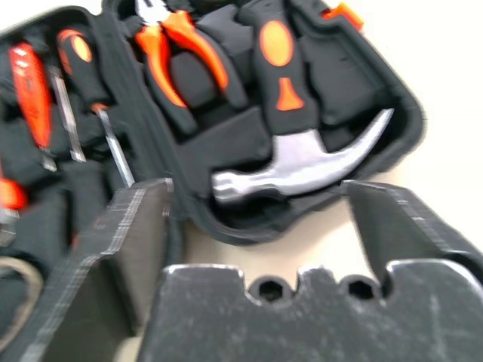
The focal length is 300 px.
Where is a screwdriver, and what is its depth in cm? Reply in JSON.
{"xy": [31, 83], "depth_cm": 21.0}
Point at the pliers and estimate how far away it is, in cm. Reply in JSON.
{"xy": [155, 14], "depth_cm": 21.9}
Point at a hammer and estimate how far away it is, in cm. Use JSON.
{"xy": [303, 167], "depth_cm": 16.2}
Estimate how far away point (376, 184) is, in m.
0.088
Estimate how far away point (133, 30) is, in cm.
21.7
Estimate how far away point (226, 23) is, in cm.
20.6
